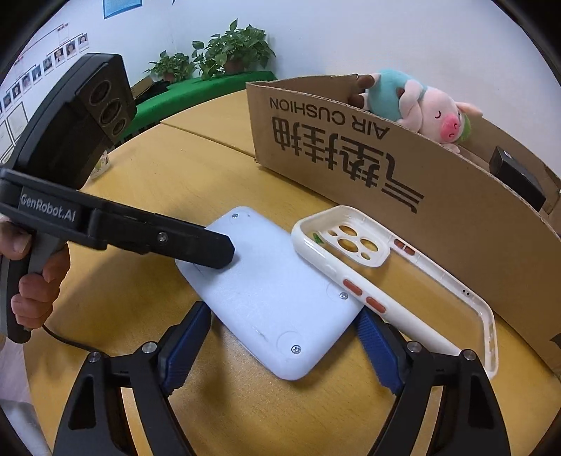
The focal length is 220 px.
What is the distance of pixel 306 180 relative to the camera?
7.39 inches

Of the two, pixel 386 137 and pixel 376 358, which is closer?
pixel 376 358

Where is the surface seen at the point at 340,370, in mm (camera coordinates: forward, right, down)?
(103, 33, 71)

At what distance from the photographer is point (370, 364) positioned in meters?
0.103

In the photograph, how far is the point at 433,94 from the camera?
0.196 m

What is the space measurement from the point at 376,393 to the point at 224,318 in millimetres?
95

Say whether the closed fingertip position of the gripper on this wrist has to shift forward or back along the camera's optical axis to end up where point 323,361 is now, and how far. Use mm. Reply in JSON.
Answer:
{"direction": "back", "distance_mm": 22}

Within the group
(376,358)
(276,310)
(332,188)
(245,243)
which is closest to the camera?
(376,358)

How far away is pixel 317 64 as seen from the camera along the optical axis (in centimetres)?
74.8

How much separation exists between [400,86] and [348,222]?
24.8 centimetres

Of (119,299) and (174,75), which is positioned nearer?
(119,299)

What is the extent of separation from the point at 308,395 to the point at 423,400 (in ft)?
0.227

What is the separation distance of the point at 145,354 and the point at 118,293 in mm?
107

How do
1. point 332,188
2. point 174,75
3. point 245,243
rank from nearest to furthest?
1. point 245,243
2. point 332,188
3. point 174,75

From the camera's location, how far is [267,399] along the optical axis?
3.77 inches

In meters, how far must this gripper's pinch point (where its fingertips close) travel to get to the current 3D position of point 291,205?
0.088

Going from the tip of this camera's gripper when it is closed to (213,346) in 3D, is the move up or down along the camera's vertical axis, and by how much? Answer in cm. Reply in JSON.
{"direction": "down", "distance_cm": 2.5}

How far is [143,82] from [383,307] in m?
1.586

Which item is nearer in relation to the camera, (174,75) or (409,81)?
(409,81)

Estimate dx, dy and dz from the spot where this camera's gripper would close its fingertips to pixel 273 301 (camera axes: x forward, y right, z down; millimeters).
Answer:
(-23, -5, -8)

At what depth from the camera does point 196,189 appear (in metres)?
0.209

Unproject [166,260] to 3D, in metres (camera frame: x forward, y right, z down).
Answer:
(0.155, -0.091, 0.013)

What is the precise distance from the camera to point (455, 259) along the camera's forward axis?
0.117 metres

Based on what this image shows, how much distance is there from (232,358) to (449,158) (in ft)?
0.550

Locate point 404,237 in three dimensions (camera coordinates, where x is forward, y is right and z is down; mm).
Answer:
(143, 92, -5)

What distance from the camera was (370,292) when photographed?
96 mm

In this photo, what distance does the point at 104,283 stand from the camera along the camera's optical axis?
0.143 metres
